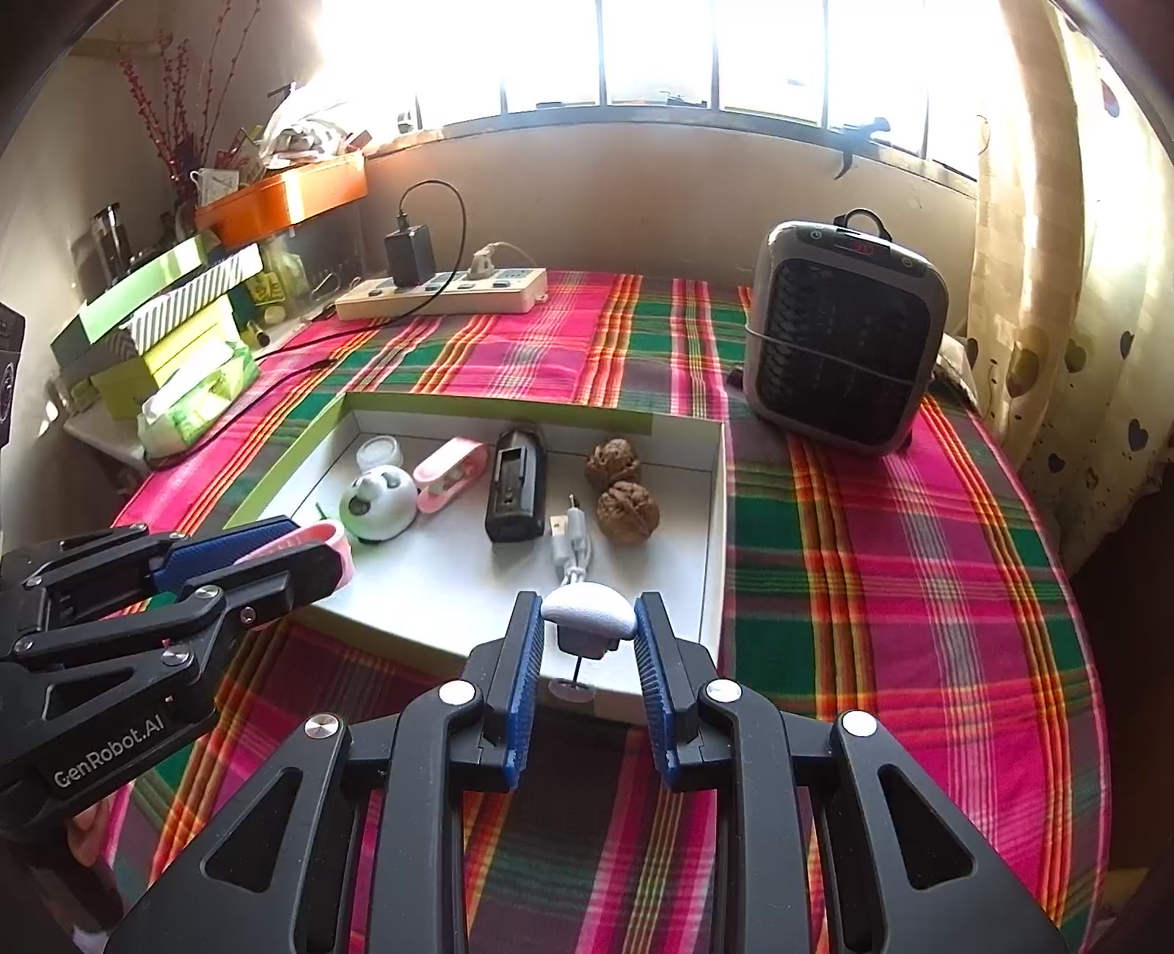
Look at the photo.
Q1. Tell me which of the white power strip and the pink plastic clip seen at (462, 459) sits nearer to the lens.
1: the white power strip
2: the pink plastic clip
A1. 2

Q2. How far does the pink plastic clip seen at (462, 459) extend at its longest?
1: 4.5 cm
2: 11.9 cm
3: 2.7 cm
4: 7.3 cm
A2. 1

